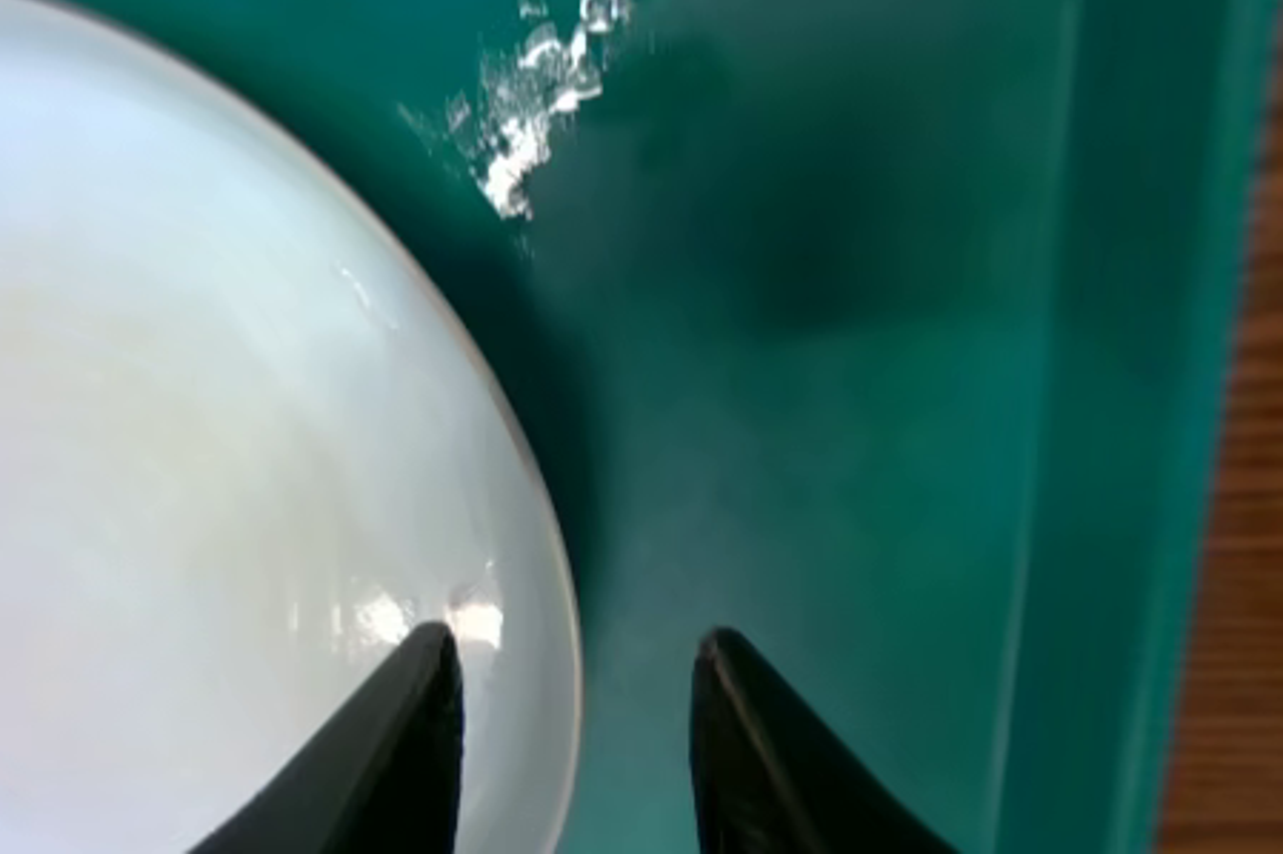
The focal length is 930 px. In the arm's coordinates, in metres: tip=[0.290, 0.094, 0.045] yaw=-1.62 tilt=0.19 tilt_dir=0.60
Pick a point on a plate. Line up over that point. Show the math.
Plate: pixel (41, 398)
Spot straight below the gripper: (609, 480)
Offset right in the picture: about -0.091 m
Offset up in the picture: about 0.010 m
Picture right, in the arm's axes = (cos(yaw), sin(yaw)) = (cos(-1.62), sin(-1.62)) = (-0.049, -0.999)
Picture up, in the arm's axes = (-sin(yaw), cos(yaw)) = (0.999, -0.049)
Move = offset right * picture right + offset up * picture up = -0.091 * (-0.049, -0.999) + 0.010 * (0.999, -0.049) = (0.014, 0.090) m
Target = tip + move = (0.290, 0.094) + (0.014, 0.090) = (0.304, 0.184) m
Length of the move = sqrt(0.014^2 + 0.090^2) = 0.091 m
Lined up to begin with (within 0.02 m)? 0.091 >= 0.02, so no
